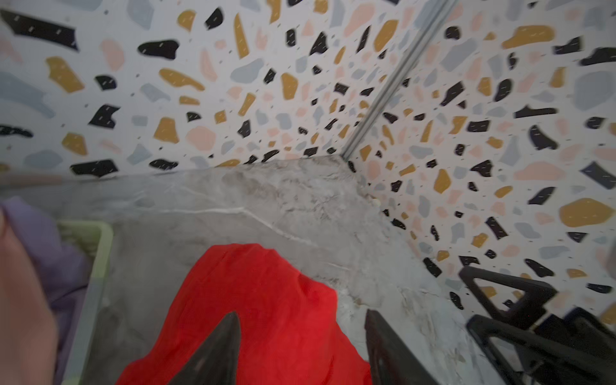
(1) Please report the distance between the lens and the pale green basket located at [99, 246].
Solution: 294 millimeters.
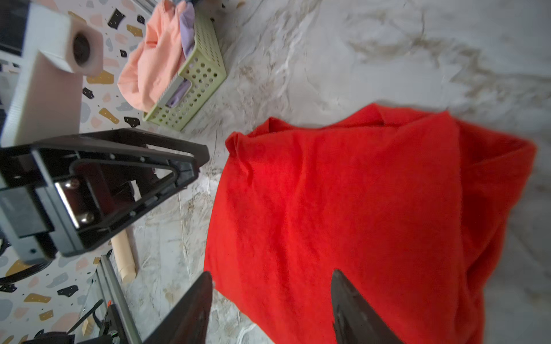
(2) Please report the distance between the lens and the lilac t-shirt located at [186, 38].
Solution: 362 millimeters.
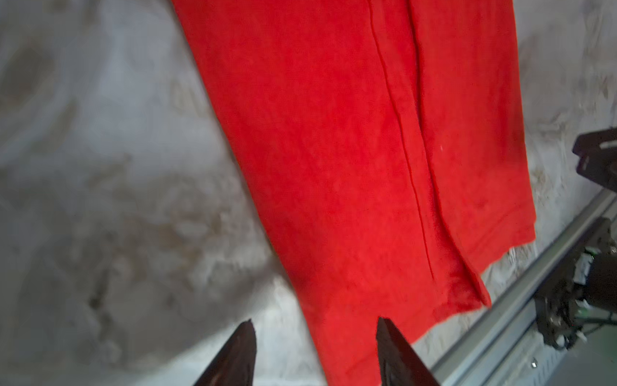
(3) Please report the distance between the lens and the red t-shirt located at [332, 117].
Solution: 130 millimeters.
